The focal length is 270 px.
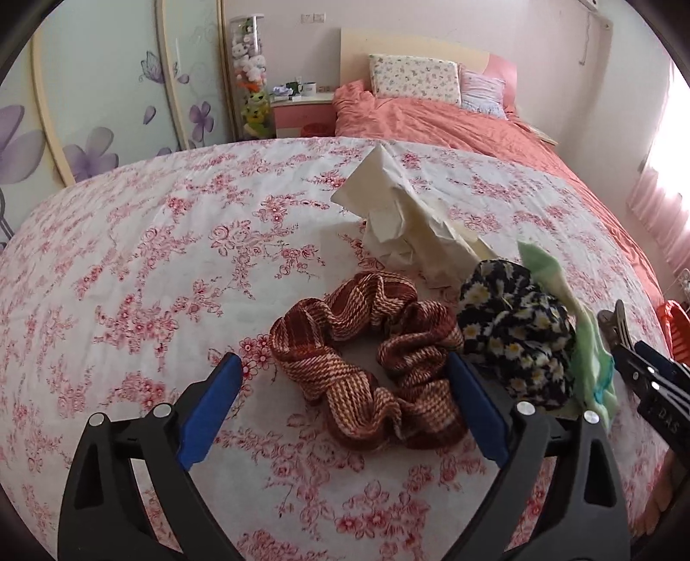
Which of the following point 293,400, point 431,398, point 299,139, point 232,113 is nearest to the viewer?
point 431,398

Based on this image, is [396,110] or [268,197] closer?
[268,197]

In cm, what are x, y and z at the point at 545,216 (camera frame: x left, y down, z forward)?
(-22.6, -7.3, 22.8)

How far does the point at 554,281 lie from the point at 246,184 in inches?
10.15

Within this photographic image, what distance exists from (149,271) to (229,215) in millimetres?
81

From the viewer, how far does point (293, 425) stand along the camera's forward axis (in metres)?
0.109

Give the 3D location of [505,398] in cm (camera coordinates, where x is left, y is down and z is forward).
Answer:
(-5.5, 4.0, 7.2)

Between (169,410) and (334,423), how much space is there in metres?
0.063

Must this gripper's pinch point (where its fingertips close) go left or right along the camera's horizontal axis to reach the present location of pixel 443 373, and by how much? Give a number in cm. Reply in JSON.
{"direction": "right", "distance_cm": 4.4}

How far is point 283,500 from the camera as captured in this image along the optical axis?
0.085 m

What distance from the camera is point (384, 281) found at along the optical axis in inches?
5.04

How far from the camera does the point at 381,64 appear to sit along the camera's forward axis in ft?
4.459

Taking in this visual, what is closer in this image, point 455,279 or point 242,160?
point 455,279

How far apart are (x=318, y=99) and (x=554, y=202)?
1687mm

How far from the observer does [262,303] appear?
15.1cm

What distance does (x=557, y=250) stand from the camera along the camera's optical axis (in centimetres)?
19.4

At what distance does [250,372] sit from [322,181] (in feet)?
0.597

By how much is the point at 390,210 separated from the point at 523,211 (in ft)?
0.655

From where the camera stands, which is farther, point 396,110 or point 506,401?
point 396,110

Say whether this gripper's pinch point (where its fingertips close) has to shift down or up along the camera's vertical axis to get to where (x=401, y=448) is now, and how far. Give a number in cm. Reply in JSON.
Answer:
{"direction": "down", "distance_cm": 4.1}

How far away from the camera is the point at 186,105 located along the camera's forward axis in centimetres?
107.7

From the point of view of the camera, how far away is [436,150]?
0.302 meters

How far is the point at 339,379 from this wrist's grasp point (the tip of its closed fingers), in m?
0.029

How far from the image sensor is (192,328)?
0.450 ft

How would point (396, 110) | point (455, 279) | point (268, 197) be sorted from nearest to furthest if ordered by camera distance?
1. point (455, 279)
2. point (268, 197)
3. point (396, 110)

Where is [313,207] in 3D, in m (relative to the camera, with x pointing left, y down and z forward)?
(0.024, -0.060, 0.210)

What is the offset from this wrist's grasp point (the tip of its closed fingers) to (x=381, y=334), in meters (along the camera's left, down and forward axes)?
(-0.020, -0.007, 0.008)
